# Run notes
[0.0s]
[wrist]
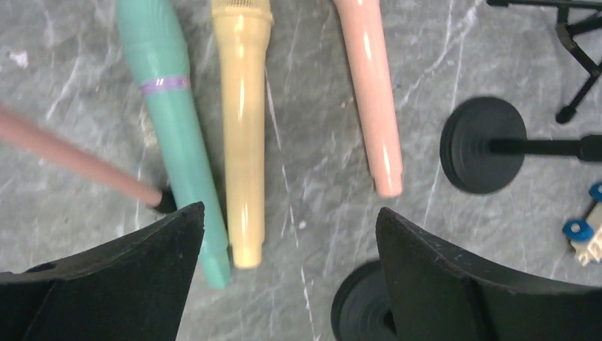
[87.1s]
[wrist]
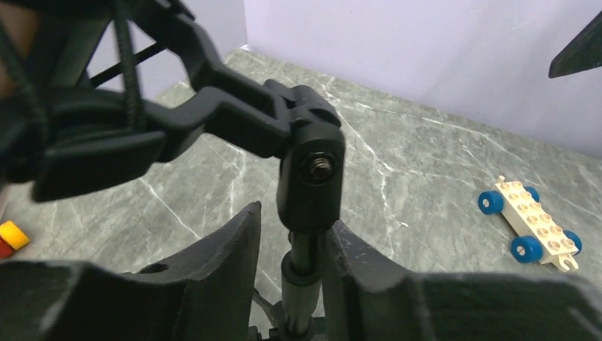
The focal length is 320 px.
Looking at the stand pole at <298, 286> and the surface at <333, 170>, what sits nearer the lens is the surface at <333, 170>.
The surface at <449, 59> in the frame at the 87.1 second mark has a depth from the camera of 51.5 centimeters.
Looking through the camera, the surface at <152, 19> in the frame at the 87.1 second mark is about 9.8 centimeters away.
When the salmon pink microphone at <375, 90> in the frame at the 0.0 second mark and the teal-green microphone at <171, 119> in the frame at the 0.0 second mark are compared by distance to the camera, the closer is the teal-green microphone.
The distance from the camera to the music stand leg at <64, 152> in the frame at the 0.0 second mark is 16.5 centimeters.
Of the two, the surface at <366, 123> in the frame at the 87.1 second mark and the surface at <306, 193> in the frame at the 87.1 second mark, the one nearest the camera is the surface at <306, 193> in the frame at the 87.1 second mark.
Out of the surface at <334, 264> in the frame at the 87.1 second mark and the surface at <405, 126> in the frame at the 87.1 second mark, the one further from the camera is the surface at <405, 126> in the frame at the 87.1 second mark.
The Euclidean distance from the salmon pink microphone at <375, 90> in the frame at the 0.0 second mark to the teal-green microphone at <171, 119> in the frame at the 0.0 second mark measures 17.2 centimeters.
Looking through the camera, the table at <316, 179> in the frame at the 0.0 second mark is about 31.0 centimeters away.
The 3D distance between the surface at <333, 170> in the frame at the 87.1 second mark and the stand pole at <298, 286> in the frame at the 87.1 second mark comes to 6.9 centimeters.
